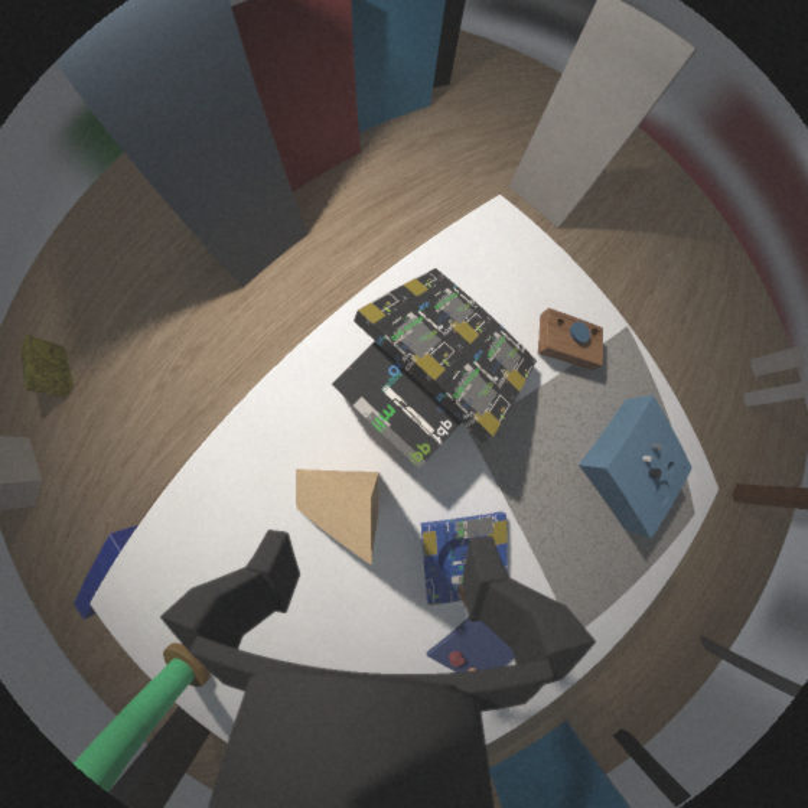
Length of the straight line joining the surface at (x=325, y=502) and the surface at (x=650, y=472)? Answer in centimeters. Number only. 39.2
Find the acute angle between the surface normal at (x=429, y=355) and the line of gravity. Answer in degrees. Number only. 28
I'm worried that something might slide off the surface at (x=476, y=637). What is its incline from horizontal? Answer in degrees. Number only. 0
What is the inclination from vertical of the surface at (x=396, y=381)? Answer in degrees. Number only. 90
